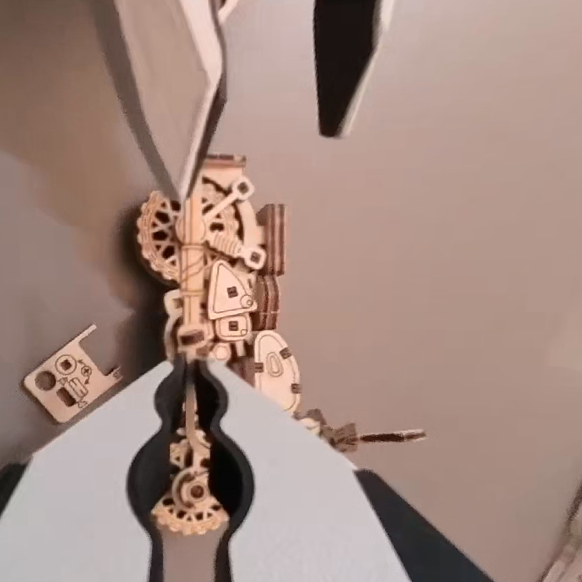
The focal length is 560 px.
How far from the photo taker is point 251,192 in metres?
0.194

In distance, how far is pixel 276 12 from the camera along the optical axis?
8.40 inches

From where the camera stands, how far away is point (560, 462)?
299 millimetres

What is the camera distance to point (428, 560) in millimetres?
76

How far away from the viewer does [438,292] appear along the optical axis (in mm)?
255

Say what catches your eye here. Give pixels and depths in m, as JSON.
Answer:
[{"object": "model", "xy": [237, 293], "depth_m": 0.181}, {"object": "small wooden card", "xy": [68, 383], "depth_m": 0.185}]

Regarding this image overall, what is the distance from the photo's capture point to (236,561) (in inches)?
2.82

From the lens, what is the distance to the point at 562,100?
27.1 cm

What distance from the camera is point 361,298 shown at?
9.40 inches
